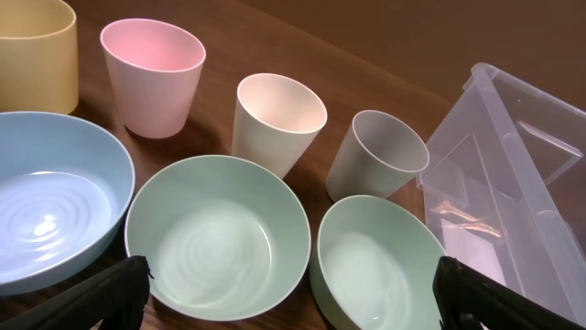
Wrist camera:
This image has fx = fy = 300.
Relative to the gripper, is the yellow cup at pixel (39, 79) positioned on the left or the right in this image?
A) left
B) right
A)

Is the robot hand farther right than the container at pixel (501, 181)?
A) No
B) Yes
A)

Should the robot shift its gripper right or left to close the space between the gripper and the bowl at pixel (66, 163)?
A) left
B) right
A)

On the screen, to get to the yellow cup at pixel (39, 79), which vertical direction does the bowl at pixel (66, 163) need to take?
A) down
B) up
B)

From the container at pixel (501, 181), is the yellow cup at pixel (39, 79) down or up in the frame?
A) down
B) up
B)

